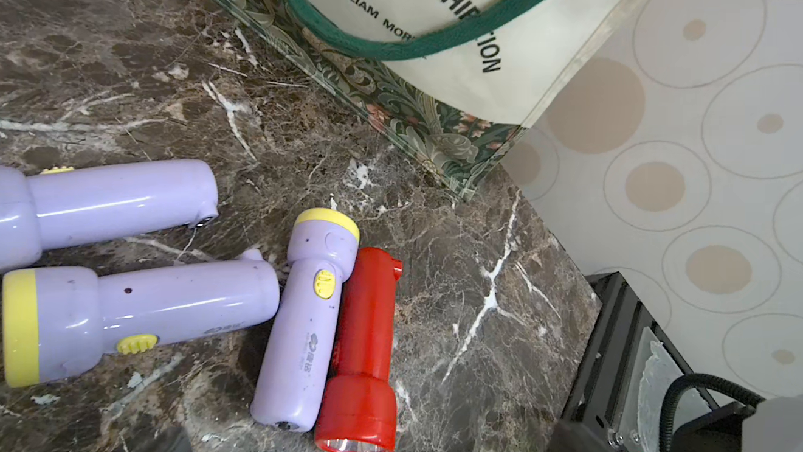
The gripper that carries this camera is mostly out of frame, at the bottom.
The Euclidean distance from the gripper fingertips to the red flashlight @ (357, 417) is 0.132m.
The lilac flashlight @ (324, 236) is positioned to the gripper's left.
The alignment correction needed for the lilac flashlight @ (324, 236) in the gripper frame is 0.028m left and 0.038m down.
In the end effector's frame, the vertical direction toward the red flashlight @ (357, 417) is down.
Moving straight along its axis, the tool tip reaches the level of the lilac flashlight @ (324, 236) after 0.160m.
